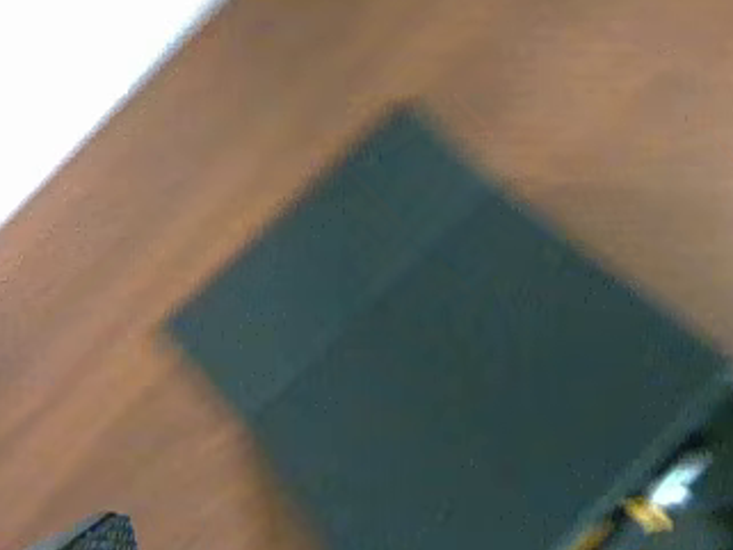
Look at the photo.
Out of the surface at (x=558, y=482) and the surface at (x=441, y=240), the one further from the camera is the surface at (x=441, y=240).
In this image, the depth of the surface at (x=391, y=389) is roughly 385 mm.
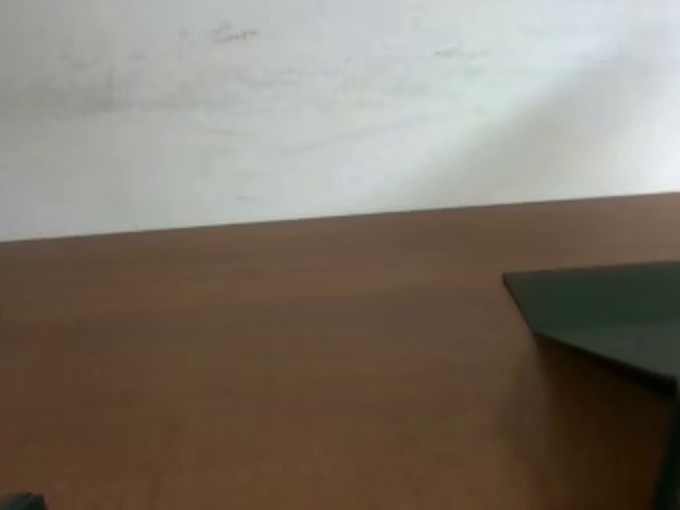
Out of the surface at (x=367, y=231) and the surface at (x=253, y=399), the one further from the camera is the surface at (x=367, y=231).
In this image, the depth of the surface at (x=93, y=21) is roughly 553 mm.
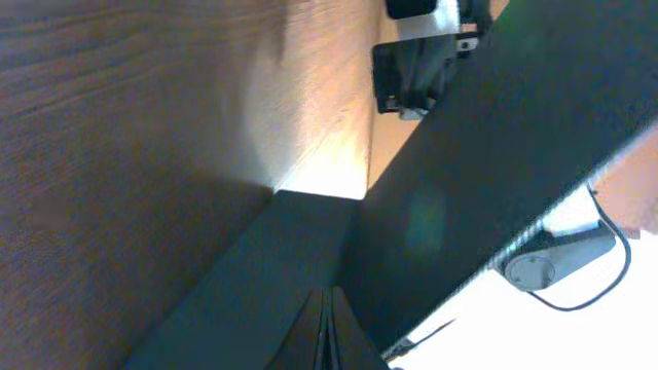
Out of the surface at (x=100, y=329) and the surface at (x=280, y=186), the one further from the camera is the surface at (x=280, y=186).
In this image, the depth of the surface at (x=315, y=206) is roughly 285 mm.
